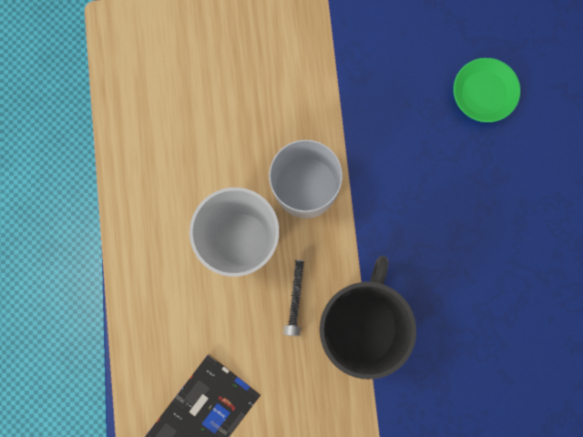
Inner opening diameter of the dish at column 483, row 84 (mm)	68mm
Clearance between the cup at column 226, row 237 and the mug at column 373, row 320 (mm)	69mm
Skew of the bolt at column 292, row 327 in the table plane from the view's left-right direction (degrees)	84°
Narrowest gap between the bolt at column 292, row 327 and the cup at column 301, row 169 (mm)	45mm
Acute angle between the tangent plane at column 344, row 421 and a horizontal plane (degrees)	0°
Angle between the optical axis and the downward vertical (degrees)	7°
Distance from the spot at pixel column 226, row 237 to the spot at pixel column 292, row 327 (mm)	119mm
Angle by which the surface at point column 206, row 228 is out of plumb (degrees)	10°
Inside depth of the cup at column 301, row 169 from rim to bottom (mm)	69mm
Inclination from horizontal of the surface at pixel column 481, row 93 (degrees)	0°
